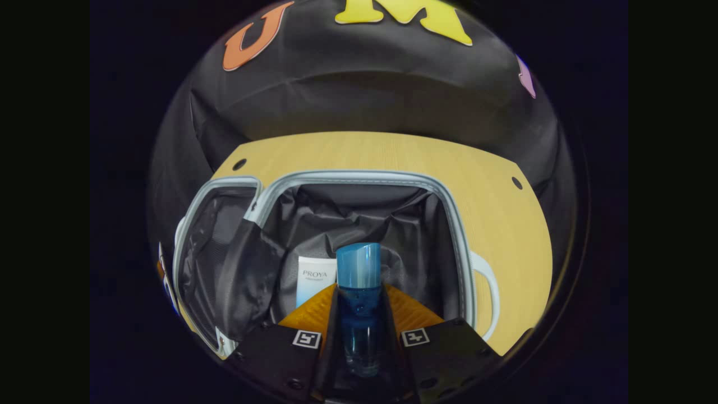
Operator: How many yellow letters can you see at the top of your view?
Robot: I can see two yellow letters.
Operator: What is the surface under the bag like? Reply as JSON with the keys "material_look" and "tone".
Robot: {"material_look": "wood", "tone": "light"}
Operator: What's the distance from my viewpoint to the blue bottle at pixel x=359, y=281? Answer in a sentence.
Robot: From where the picture was taken, the blue bottle at pixel x=359, y=281 is about 0.116m away.
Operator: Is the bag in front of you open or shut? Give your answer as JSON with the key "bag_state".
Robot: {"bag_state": "open"}
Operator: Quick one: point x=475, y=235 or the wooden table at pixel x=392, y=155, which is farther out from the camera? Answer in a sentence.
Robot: Of the two, the wooden table at pixel x=392, y=155 and point x=475, y=235, the farther is the wooden table at pixel x=392, y=155.
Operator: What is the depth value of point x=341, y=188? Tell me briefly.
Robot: The z-distance from the camera to point x=341, y=188 is 0.232m.
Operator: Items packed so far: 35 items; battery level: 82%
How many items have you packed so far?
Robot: I have packed 35 items so far.
